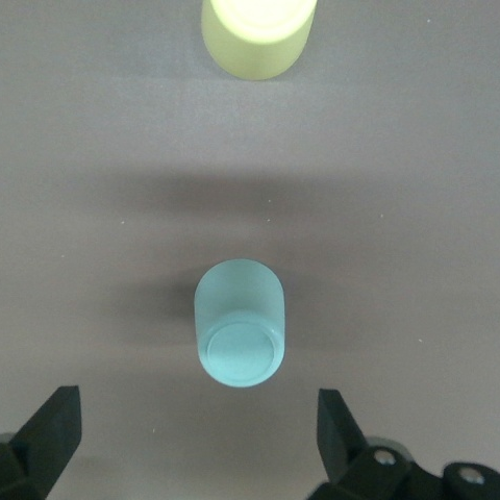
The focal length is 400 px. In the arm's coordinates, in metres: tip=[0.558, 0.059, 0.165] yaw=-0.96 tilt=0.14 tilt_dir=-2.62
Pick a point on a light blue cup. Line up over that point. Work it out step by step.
Light blue cup: at (240, 301)
Where the gripper would land: (215, 286)
Error right in the image ≈ 0.017 m
Error up in the image ≈ -0.001 m
Image right, in the arm's axes = (cos(yaw), sin(yaw)) = (cos(-0.96), sin(-0.96)) = (0.574, -0.819)
Image up, in the arm's axes = (-sin(yaw), cos(yaw)) = (0.819, 0.574)
Move = error right · image right + error up · image up = 0.017 · (0.574, -0.819) + (-0.001) · (0.819, 0.574) = (0.009, -0.014) m
New position = tip + move = (0.558, 0.059) + (0.009, -0.014) = (0.567, 0.045) m
Length of the move = √(0.009² + (-0.014)²) = 0.017 m
Lined up already (within 0.02 m)? 0.017 < 0.02, so yes
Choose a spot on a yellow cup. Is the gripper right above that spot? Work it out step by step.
Yellow cup: at (255, 39)
Where the gripper would land: (215, 286)
Error right in the image ≈ 0.025 m
Error up in the image ≈ 0.153 m
Image right, in the arm's axes = (cos(yaw), sin(yaw)) = (cos(-0.96), sin(-0.96)) = (0.574, -0.819)
Image up, in the arm's axes = (-sin(yaw), cos(yaw)) = (0.819, 0.574)
Move = error right · image right + error up · image up = 0.025 · (0.574, -0.819) + 0.153 · (0.819, 0.574) = (0.140, 0.067) m
New position = tip + move = (0.558, 0.059) + (0.140, 0.067) = (0.698, 0.126) m
Length of the move = √(0.140² + 0.067²) = 0.155 m
Lined up (within 0.02 m)? 0.155 ≥ 0.02, so no
